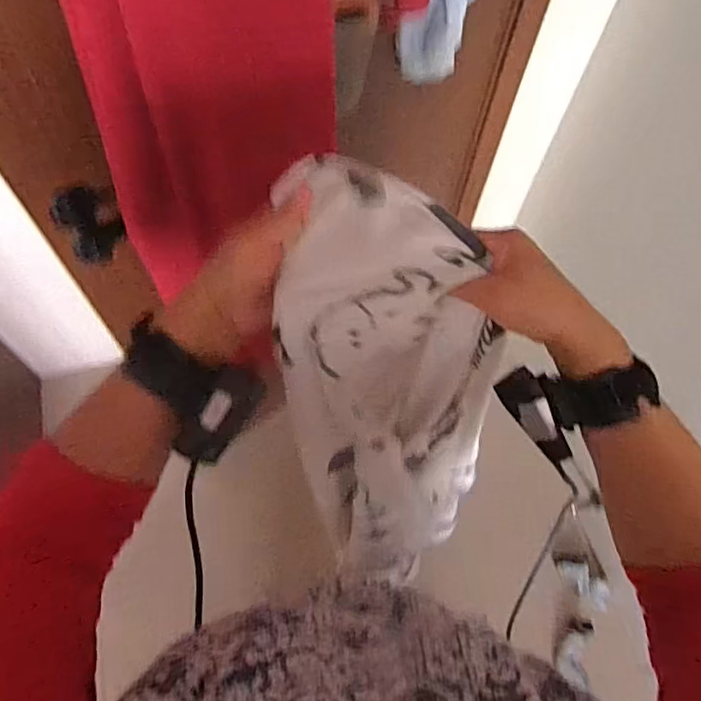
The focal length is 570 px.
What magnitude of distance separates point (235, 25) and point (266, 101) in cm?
7.0

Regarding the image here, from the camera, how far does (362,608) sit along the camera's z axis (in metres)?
0.381

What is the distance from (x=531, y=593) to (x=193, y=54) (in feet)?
4.124

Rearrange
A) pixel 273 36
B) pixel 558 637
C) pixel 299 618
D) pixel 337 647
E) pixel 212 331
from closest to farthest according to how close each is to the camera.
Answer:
1. pixel 337 647
2. pixel 299 618
3. pixel 212 331
4. pixel 273 36
5. pixel 558 637

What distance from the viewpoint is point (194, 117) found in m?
0.490

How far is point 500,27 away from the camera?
0.972m

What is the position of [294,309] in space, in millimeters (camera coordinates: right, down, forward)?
(-37, -27, 382)

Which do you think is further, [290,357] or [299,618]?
[290,357]

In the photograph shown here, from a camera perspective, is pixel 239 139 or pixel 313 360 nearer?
pixel 313 360

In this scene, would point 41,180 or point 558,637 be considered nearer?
point 41,180

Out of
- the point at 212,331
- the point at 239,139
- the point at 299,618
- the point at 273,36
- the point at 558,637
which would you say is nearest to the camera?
the point at 299,618

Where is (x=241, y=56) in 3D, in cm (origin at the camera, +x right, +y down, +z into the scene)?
(-8.6, -23.2, 45.2)

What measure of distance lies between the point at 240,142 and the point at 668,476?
0.439 meters

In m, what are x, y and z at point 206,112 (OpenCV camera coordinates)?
(-0.123, -0.204, 0.489)

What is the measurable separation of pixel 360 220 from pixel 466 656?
0.275 metres

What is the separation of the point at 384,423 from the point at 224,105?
31.2 cm

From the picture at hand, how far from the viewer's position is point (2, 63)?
487mm

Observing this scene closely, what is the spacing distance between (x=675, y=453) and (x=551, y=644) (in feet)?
3.544

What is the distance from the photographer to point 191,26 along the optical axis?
1.393 feet

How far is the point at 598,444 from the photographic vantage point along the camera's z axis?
15.70 inches

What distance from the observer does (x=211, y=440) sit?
38.4 cm

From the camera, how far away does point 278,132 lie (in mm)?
520

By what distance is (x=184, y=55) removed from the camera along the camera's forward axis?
1.440 ft
